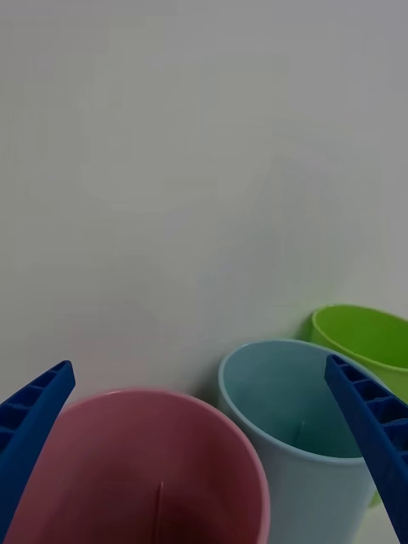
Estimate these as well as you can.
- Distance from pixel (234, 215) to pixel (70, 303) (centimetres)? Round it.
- 17 centimetres
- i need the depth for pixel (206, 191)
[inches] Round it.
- 12 inches
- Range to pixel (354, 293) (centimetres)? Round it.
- 54 centimetres
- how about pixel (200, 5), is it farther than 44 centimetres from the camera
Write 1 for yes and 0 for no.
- 0
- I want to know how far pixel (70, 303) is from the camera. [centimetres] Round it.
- 25 centimetres
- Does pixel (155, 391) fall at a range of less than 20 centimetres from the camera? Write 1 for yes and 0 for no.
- 0
